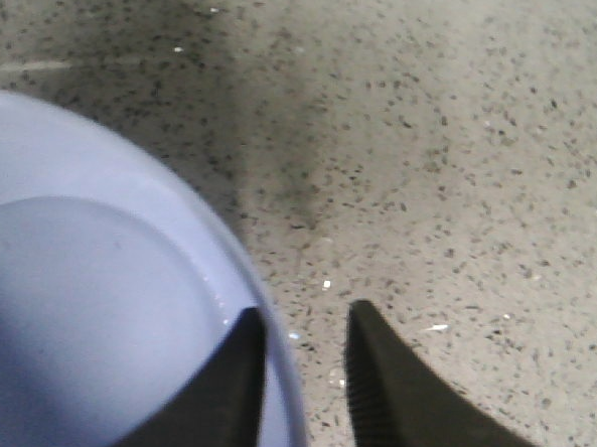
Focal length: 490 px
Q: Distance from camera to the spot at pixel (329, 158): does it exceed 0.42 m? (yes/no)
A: no
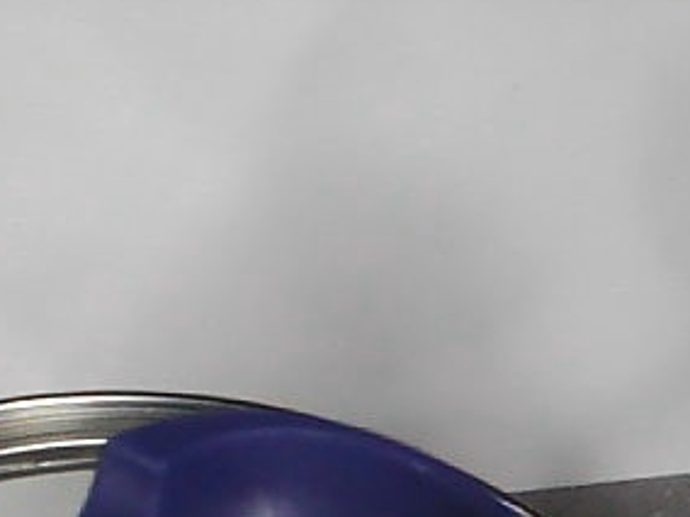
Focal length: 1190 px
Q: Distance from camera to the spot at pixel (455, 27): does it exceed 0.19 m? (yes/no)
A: yes
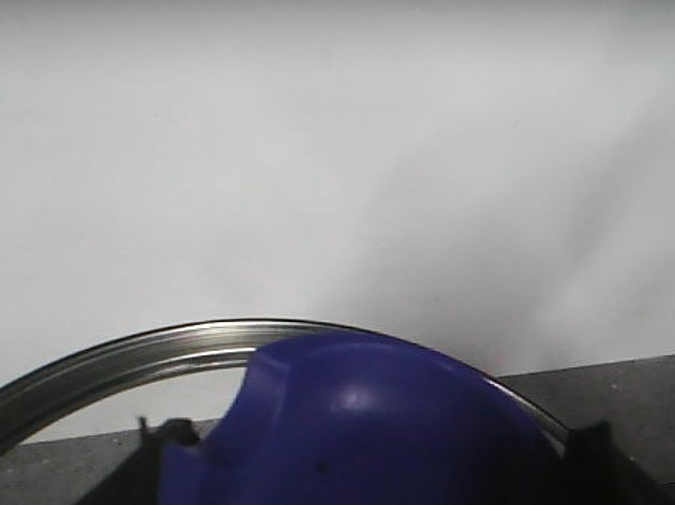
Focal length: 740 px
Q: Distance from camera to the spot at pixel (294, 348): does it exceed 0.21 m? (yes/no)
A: no
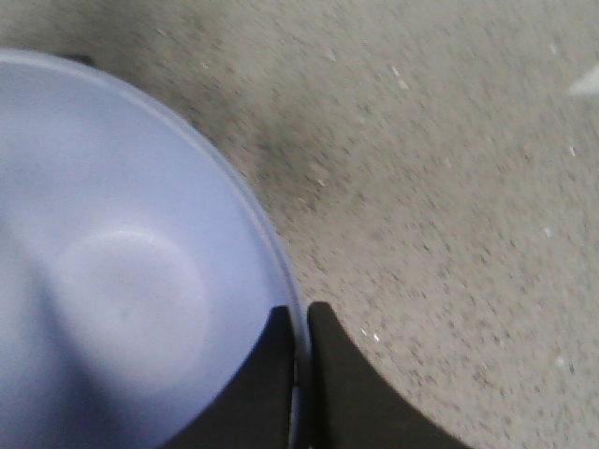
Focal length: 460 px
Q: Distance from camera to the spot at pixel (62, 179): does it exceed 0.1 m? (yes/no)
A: yes
